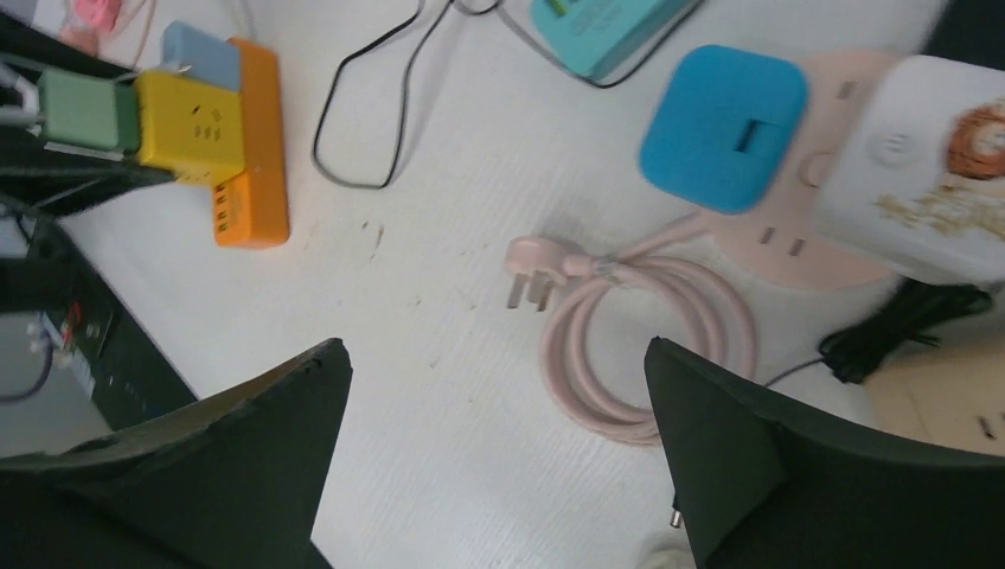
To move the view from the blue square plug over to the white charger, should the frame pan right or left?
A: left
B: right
B
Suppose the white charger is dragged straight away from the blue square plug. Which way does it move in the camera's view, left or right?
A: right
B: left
A
